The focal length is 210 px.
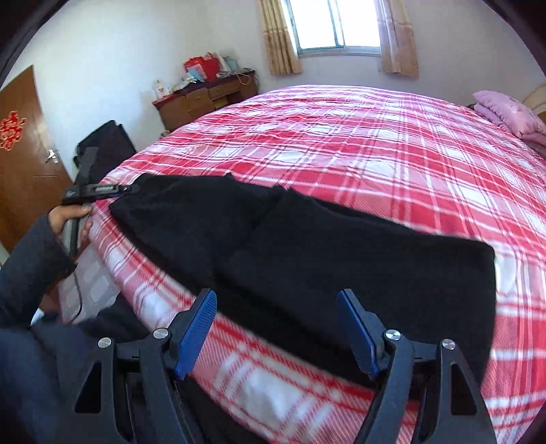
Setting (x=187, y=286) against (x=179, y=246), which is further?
(x=179, y=246)

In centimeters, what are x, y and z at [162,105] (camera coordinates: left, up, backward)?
(120.4, 139.2, -169.3)

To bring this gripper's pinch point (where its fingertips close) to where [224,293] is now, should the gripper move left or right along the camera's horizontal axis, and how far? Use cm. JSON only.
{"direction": "left", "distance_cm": 4.9}

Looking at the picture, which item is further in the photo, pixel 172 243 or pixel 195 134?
pixel 195 134

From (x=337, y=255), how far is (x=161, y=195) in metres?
0.31

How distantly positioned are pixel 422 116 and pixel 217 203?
2.287 feet

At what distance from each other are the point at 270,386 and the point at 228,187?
24.4 centimetres

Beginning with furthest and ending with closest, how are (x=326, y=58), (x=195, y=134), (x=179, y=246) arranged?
(x=326, y=58) → (x=195, y=134) → (x=179, y=246)

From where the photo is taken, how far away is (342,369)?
4.69 inches

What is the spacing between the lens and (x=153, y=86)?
1.57 m

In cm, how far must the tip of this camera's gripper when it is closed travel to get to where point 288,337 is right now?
4.7

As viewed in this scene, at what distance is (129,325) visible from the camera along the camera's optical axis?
198 millimetres

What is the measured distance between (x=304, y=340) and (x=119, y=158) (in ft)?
7.17

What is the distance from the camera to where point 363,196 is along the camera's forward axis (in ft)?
0.78

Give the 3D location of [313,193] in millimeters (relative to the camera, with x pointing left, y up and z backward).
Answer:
(-50, 54, -263)

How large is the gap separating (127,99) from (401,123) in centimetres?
240.6

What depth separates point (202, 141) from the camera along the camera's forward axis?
540 millimetres

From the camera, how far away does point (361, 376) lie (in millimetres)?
110

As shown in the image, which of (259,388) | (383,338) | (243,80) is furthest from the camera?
(243,80)

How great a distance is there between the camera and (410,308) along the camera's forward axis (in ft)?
0.42

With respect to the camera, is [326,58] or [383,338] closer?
[383,338]

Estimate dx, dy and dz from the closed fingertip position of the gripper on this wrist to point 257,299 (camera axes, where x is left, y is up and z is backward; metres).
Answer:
(0.016, -0.019, -0.046)

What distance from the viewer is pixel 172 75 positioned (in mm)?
1708

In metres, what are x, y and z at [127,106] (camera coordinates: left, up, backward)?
(1.539, 1.351, -1.470)

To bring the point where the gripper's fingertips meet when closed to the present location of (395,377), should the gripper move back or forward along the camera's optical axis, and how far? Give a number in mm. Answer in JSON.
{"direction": "back", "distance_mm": 82}

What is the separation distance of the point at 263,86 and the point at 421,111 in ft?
7.53

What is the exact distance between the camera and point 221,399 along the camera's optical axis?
13.2cm
